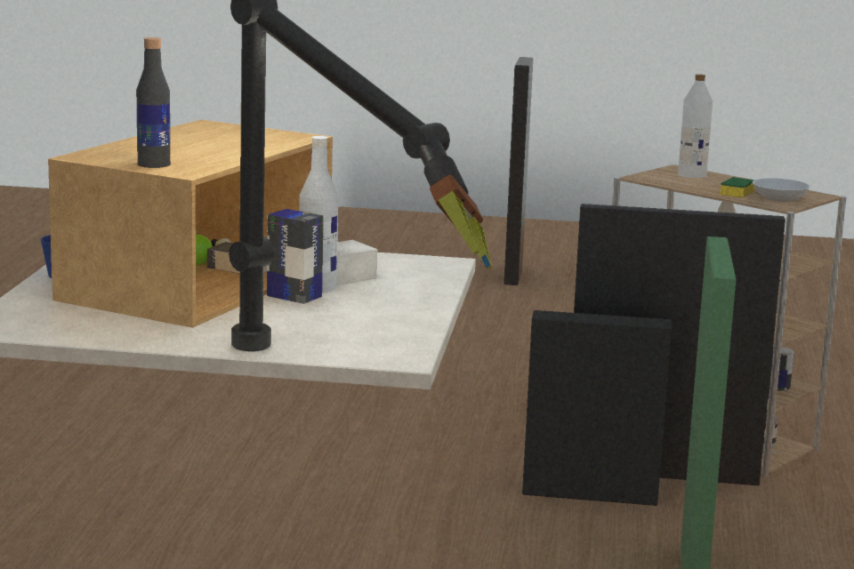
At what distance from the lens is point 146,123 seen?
2.899 meters

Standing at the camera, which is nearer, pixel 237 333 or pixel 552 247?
pixel 237 333

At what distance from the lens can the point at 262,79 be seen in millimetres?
2676

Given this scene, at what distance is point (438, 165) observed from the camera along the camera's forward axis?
254.5 centimetres

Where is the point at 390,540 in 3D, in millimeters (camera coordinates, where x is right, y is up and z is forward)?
(-97, -675, 4245)

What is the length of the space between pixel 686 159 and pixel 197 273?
215.8 centimetres

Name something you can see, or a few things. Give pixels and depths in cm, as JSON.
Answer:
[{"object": "box", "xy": [295, 255], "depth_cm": 305.5}]

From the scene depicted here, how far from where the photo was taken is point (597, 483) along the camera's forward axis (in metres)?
4.519

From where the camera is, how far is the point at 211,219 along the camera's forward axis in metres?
3.435

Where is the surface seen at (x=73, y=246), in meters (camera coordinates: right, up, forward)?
(-0.656, 0.070, 2.985)

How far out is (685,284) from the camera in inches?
178.89

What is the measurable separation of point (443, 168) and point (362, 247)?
737 mm

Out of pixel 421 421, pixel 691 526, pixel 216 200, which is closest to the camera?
pixel 216 200

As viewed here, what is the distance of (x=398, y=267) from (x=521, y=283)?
3354 mm

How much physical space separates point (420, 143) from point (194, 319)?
1.930ft

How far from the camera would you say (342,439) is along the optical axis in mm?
4921

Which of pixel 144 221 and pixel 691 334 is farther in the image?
pixel 691 334

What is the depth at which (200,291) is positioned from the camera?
10.156 ft
